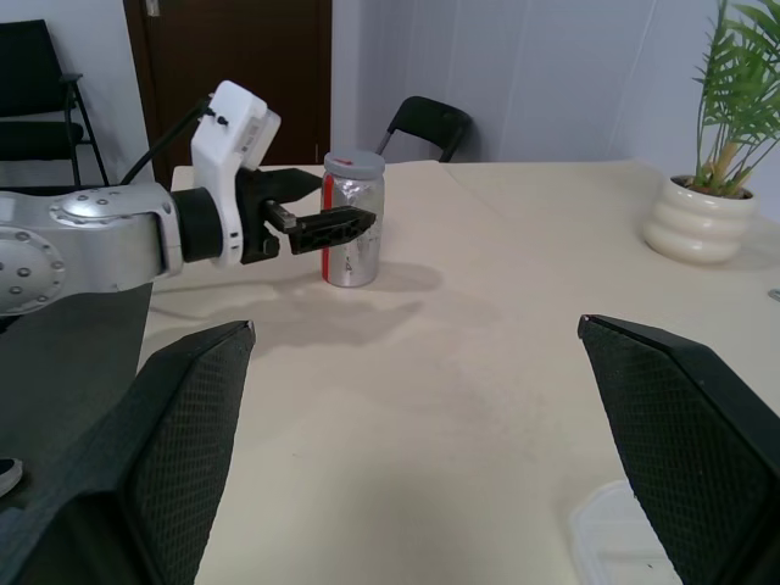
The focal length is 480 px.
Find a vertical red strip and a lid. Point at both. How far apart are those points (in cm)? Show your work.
Vertical red strip: pixel (329, 179), depth ~ 38.6 cm
Lid: pixel (361, 165), depth ~ 38.4 cm
Offset in the image plane ~ 2.8 cm
Depth offset = 38.6 - 38.4 = 0.2 cm
Total distance = sqrt(offset in the image plane**2 + depth offset**2) = sqrt(2.8**2 + 0.2**2) = 2.8 cm
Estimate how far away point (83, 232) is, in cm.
25.5
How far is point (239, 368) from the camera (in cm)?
9.5
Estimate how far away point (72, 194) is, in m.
0.271
